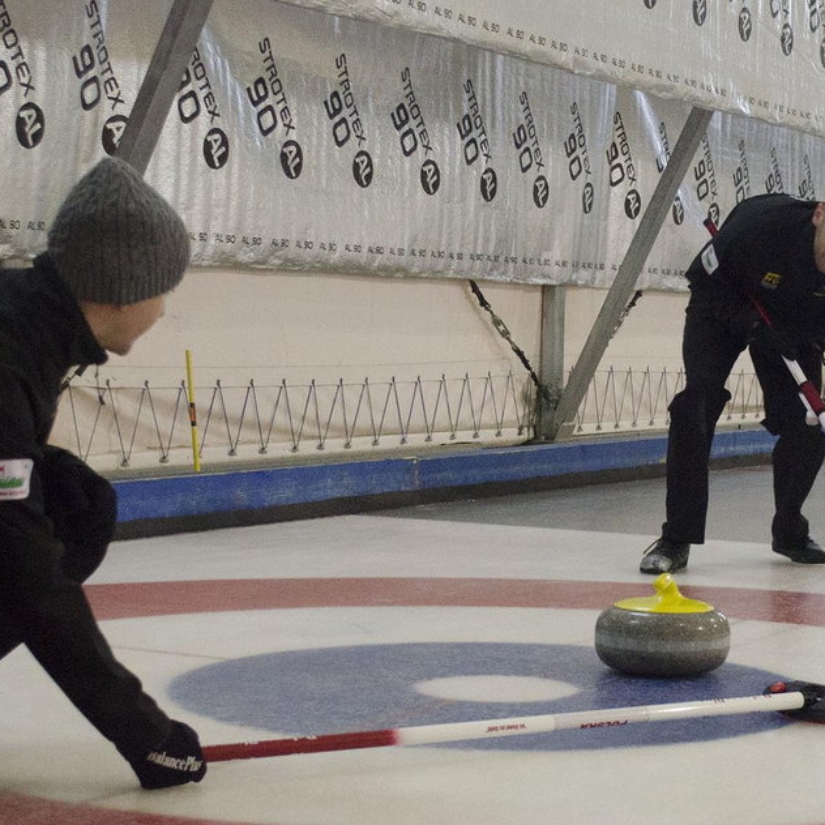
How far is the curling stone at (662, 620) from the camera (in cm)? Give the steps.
Edges: (593, 629), (730, 629)
Physical span ≈ 29.1 cm
Span in the image = 730 − 593 = 137 px
Focal length ≈ 1530 px
Depth = focal length × physical span ÷ span in the image = 1530 × 29.1 ÷ 137 = 325.0 cm
